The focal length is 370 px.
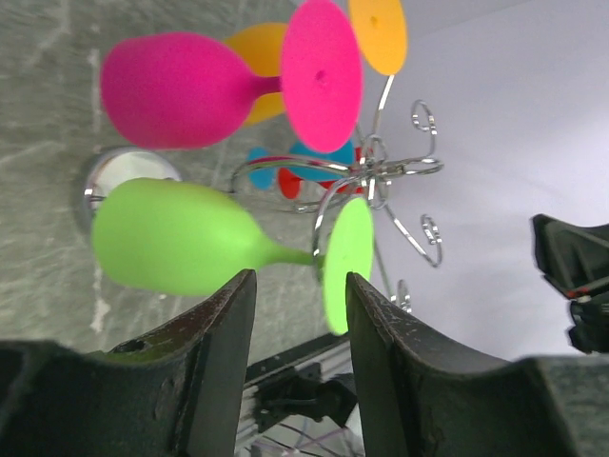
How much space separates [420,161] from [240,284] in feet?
0.565

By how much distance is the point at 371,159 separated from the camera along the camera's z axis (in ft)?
0.904

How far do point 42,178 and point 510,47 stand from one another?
854 millimetres

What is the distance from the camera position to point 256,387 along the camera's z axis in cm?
62.4

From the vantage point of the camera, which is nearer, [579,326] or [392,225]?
[579,326]

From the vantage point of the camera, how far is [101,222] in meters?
0.236

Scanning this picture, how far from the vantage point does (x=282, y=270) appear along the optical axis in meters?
0.698

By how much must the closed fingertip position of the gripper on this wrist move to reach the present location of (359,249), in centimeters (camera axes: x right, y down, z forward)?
(3.1, -0.8, 7.0)

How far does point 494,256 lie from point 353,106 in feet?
2.202

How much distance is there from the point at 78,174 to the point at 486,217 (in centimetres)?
73.2

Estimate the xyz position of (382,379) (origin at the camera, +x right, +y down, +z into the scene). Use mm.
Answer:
(19, 35, 88)

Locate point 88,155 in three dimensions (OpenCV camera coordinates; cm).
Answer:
(-24.1, -8.4, 41.2)

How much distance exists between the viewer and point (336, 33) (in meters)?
0.190

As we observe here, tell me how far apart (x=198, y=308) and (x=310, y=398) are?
1.984ft

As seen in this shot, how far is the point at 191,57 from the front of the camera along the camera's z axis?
0.222 m

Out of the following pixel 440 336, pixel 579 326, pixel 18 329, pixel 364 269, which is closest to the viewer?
pixel 440 336

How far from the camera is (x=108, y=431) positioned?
0.157 feet

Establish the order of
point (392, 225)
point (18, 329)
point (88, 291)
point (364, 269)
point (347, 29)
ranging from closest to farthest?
point (347, 29) < point (364, 269) < point (18, 329) < point (88, 291) < point (392, 225)

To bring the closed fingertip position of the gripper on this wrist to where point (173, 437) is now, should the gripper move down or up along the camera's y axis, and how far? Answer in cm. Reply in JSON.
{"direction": "down", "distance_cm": 1.9}

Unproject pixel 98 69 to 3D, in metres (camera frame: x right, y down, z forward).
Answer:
(-0.238, -0.188, 0.427)

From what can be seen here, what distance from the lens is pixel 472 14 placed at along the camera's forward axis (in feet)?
2.565

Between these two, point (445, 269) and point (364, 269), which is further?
point (445, 269)

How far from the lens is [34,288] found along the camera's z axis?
0.364 meters

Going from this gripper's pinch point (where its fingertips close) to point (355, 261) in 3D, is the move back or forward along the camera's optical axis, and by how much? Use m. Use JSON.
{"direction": "forward", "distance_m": 0.067}

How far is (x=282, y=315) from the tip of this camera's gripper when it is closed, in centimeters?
56.1

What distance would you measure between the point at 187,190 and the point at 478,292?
28.20 inches

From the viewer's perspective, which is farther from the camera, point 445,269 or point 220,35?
point 445,269
